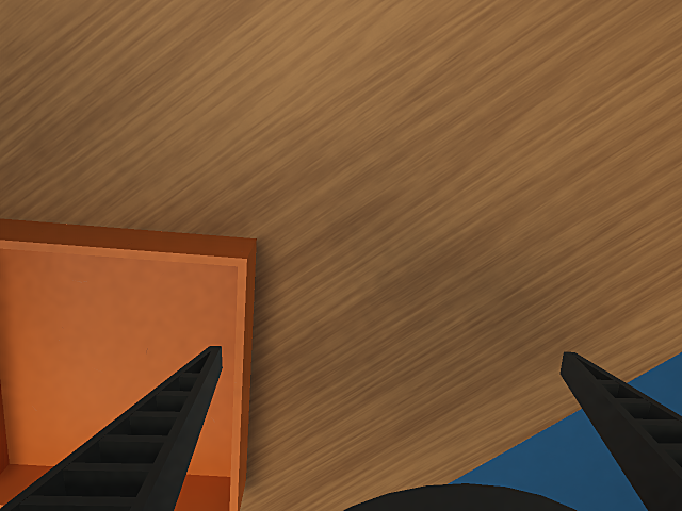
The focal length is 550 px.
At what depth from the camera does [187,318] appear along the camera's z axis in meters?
0.306

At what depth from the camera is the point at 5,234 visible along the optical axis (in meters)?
0.265

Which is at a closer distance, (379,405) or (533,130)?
(533,130)

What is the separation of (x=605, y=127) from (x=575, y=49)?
0.043 meters

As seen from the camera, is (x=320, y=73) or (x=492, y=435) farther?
(x=492, y=435)

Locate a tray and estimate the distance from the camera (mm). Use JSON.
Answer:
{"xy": [120, 344], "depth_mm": 310}

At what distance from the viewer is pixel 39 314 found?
0.304 metres

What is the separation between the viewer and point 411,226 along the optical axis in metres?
0.296

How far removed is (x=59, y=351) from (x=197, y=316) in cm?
8.2

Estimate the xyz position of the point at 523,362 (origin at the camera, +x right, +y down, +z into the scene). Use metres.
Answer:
(0.107, 0.063, 0.322)

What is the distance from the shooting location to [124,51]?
0.877 ft

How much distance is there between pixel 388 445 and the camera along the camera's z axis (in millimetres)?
337

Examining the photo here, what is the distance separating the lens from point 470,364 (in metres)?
0.322

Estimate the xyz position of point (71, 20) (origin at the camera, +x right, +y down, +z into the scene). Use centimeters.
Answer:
(-12.8, -11.2, 26.3)

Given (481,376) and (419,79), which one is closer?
(419,79)

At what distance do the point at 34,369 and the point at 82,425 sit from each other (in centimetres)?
4.3

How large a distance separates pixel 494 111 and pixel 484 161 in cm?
2.5

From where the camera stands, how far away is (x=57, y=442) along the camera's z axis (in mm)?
328
